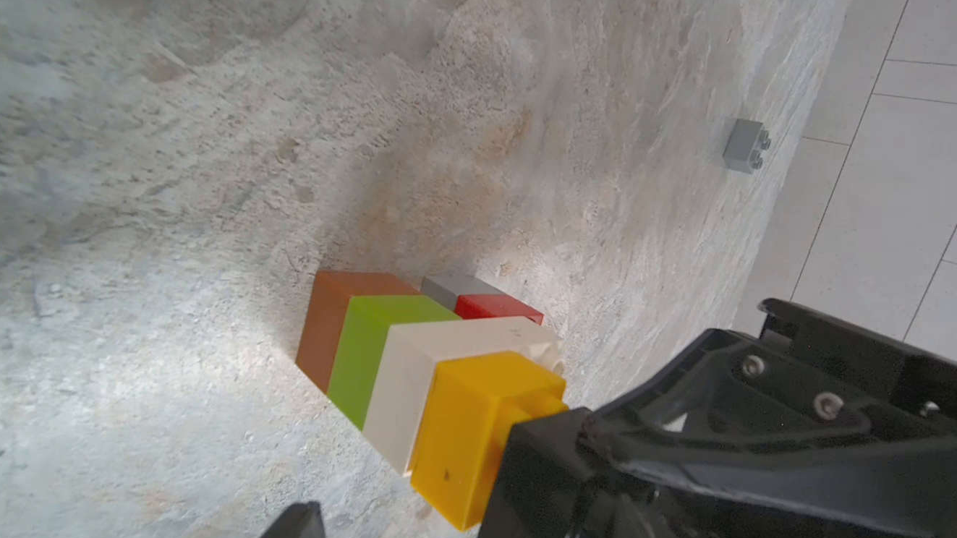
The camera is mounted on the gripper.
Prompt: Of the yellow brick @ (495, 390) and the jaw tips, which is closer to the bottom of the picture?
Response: the jaw tips

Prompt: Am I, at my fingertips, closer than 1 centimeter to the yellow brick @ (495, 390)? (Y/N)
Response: N

